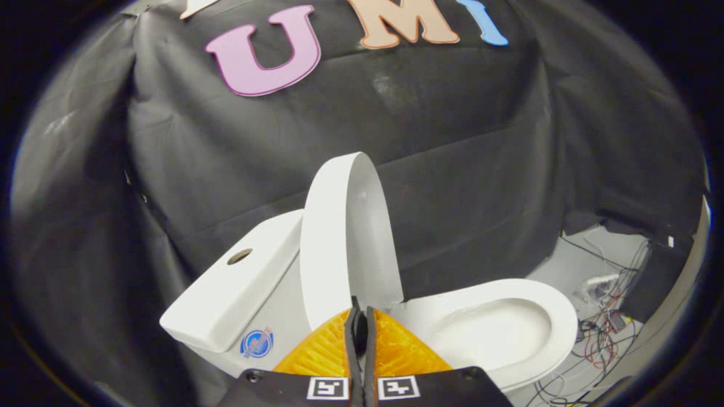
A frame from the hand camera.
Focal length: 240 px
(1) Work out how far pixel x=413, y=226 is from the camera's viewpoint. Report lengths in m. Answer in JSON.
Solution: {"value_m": 0.71}
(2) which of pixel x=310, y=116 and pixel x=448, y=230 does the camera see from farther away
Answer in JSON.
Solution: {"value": "pixel x=448, y=230"}
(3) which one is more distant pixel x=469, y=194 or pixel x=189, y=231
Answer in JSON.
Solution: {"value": "pixel x=469, y=194"}
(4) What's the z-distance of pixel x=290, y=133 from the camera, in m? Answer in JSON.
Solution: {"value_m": 0.58}
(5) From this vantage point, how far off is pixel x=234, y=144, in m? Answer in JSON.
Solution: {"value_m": 0.55}
